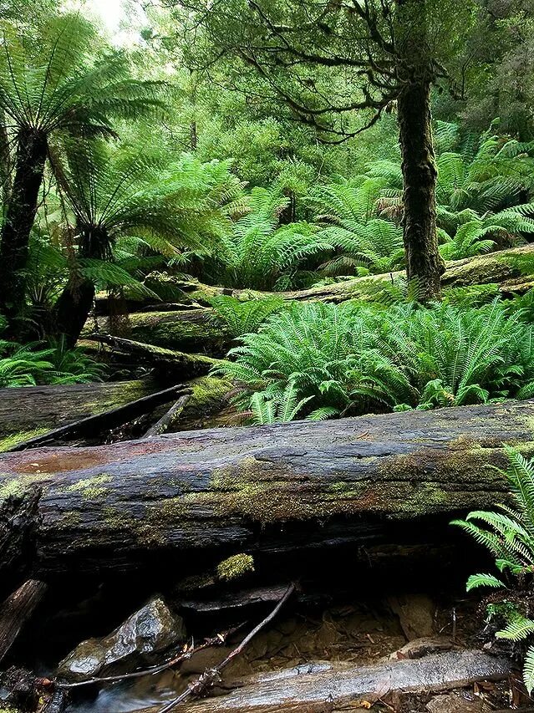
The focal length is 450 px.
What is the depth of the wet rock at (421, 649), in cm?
162.0
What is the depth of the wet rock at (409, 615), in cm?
180.3
